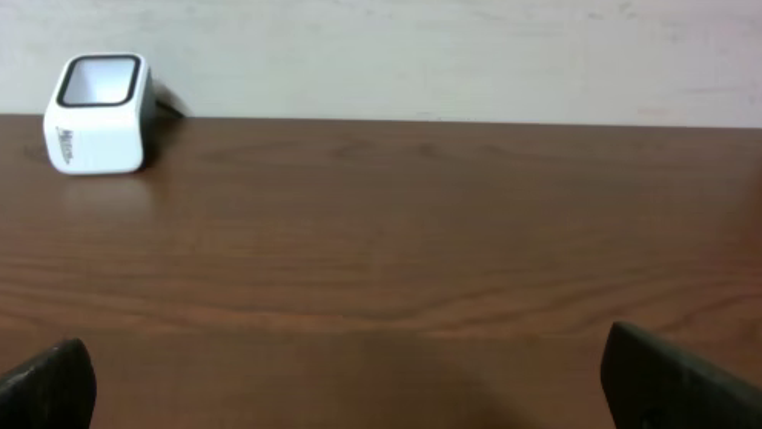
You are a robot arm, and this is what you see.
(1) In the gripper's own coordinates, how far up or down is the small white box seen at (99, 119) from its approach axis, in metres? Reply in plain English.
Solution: For the arm to point straight at the small white box seen at (99, 119), its up/down shift in the tool frame is 0.053 m down.
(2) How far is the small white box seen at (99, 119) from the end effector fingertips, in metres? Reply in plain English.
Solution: Straight-line range from the fingertips to the small white box: 0.432 m.
